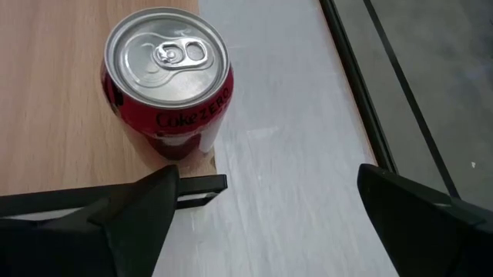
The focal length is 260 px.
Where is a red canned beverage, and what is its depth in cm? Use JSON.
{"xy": [166, 72], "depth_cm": 11.1}
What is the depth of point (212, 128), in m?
0.14
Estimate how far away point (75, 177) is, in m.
0.20
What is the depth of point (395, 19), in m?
1.96
